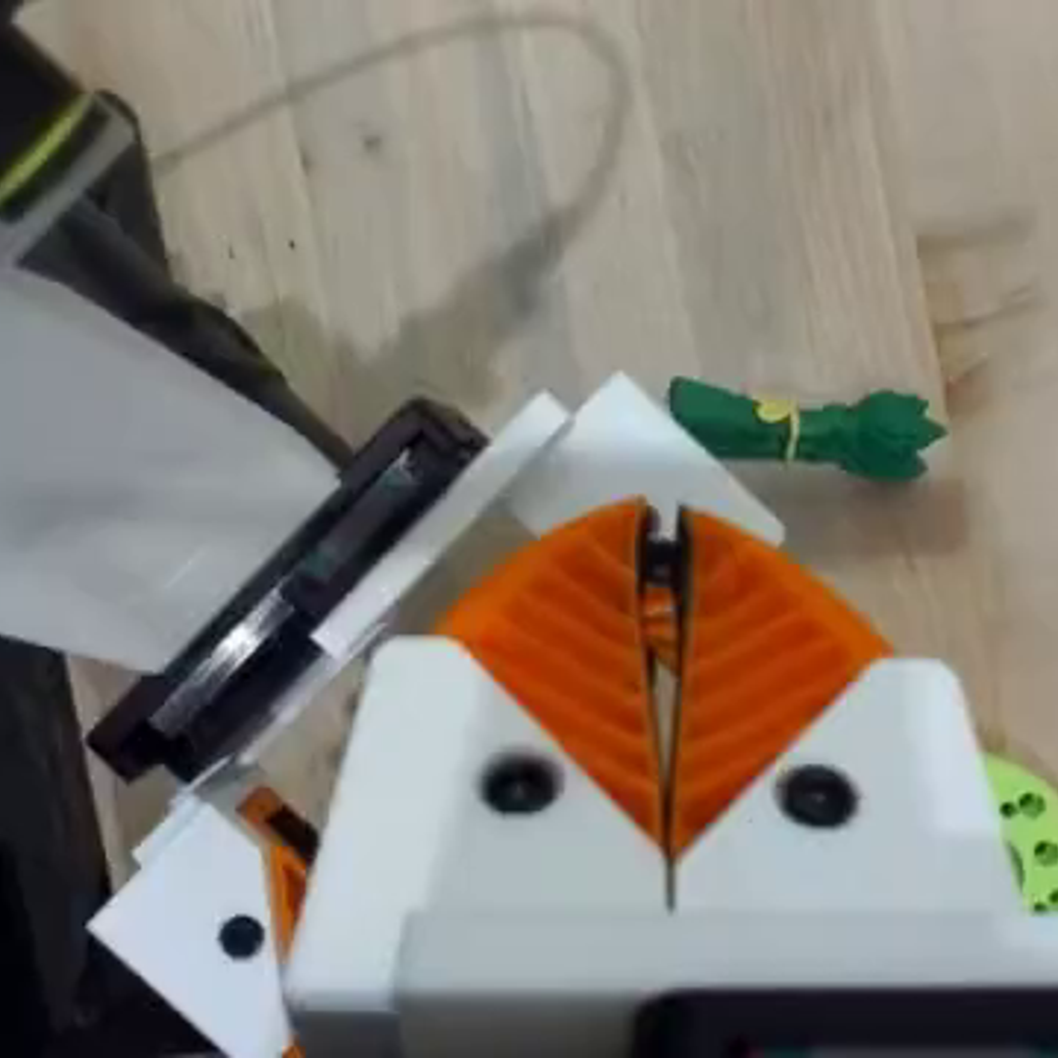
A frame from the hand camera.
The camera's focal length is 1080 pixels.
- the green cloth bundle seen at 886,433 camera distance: 402 mm.
